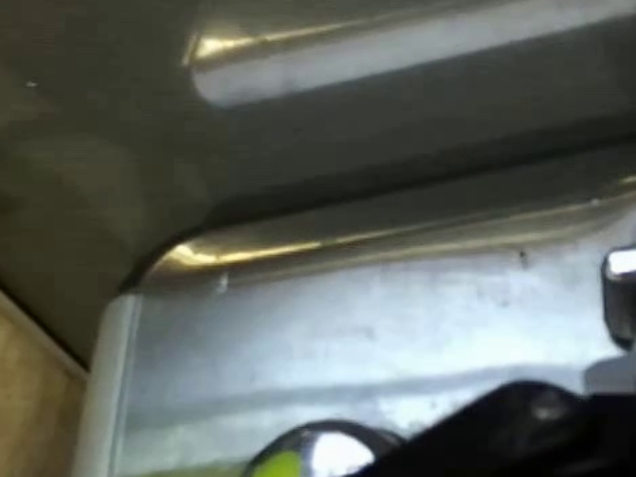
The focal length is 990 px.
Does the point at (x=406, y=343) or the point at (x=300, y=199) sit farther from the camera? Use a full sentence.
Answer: Of the point at (x=406, y=343) and the point at (x=300, y=199), the more remote from the camera is the point at (x=300, y=199).
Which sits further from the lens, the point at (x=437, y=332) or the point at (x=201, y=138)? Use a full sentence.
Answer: Comparing how far the point at (x=201, y=138) and the point at (x=437, y=332) are from the camera, the farther is the point at (x=201, y=138).
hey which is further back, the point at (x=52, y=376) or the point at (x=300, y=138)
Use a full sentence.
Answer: In terms of distance to the camera, between the point at (x=52, y=376) and the point at (x=300, y=138) the larger belongs to the point at (x=52, y=376).
